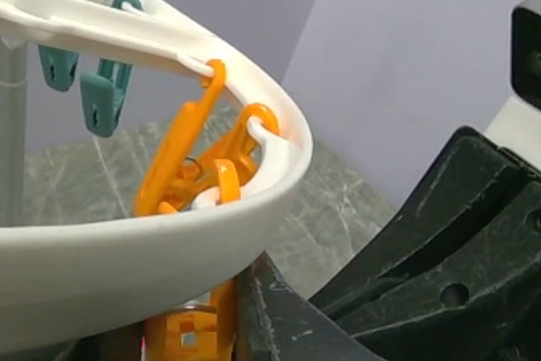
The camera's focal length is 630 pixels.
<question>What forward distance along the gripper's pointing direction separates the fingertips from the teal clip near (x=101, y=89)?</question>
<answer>I'd say 9.1 cm.</answer>
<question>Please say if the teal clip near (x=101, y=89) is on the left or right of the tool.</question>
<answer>That's left.</answer>
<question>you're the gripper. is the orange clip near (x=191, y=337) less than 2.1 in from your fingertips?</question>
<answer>yes</answer>
